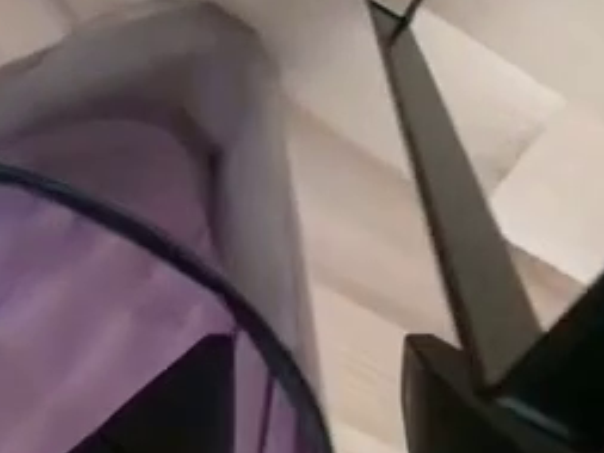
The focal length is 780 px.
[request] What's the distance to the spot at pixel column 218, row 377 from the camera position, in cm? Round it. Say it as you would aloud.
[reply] Nine centimetres
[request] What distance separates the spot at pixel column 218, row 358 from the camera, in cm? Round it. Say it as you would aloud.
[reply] Nine centimetres
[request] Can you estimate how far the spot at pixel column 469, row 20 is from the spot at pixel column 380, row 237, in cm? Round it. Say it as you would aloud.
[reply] Seven centimetres
